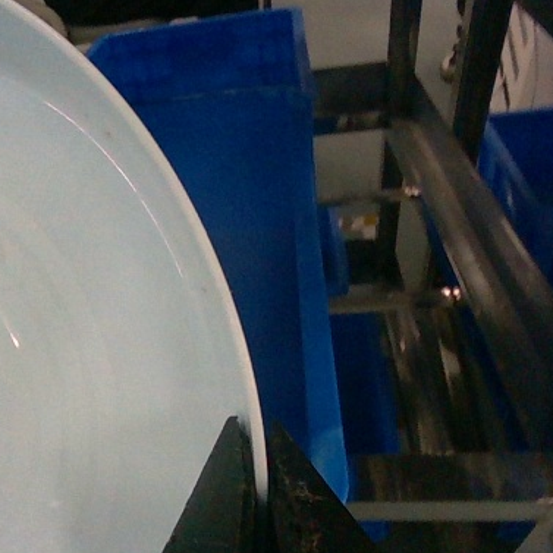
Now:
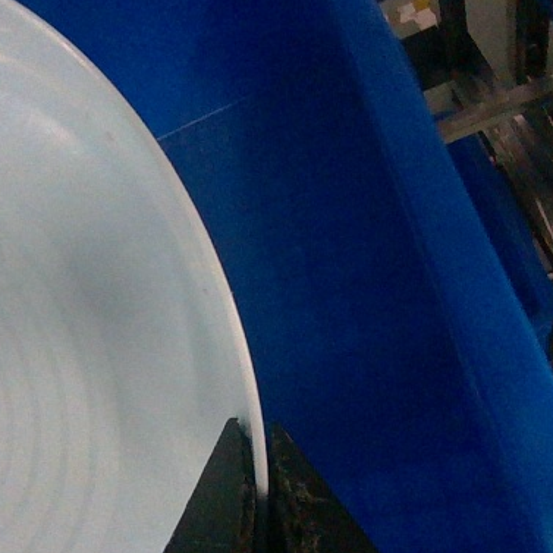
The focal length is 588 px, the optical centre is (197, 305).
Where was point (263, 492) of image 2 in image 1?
on the gripper
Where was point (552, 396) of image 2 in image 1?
[328, 388]
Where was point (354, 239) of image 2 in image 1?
[265, 346]
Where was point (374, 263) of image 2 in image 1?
[274, 364]
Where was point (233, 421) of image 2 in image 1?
on the gripper
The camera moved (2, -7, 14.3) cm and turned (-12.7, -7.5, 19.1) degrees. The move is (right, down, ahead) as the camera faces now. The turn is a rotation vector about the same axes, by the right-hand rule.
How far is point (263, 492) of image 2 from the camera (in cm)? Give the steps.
Same point in image 1: it moves with the camera, so can't triangulate
Depth by eye ≈ 8.6 cm
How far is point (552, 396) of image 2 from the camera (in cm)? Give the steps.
Same point in image 1: (328, 388)
Lens distortion: small
With the camera's turn undone = (328, 388) rotated by (12.7, 7.5, -19.1) degrees = (410, 197)
Shift in y = 197 − 396 = -199 px
Pixels from centre = 197 − 305 = -108 px
Depth = (focal length × move down − pixels from centre × move ahead) / shift = (588 × (-7) − (-108) × 14.3) / (-199) = (-4116 − (-1544.4)) / (-199) = -2571.6 / (-199) = 12.9 cm
